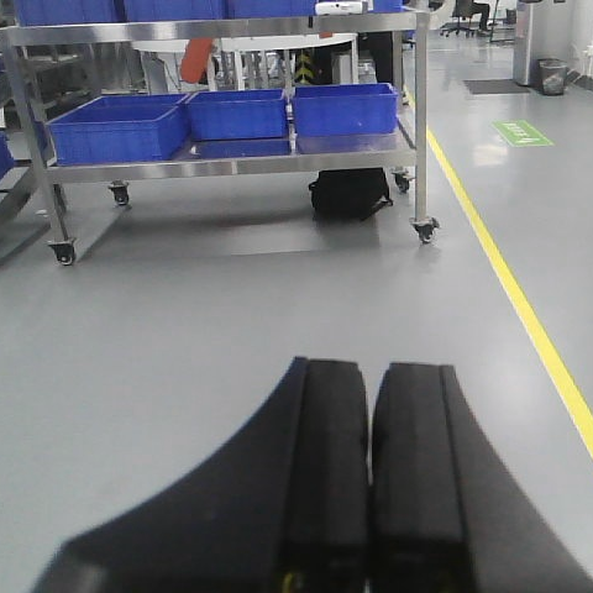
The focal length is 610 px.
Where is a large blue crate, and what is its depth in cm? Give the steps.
Location: (93, 135)
Edges: (52, 134), (188, 128)
Size in pixels = √((188 − 52)² + (134 − 128)²) = 136 px
Actual size ≈ 50.7 cm
Depth = focal length × actual size / size in pixels = 610 × 50.7 / 136 = 227.4 cm
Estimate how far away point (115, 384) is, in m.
1.65
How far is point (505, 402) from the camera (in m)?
1.54
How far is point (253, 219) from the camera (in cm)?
272.8
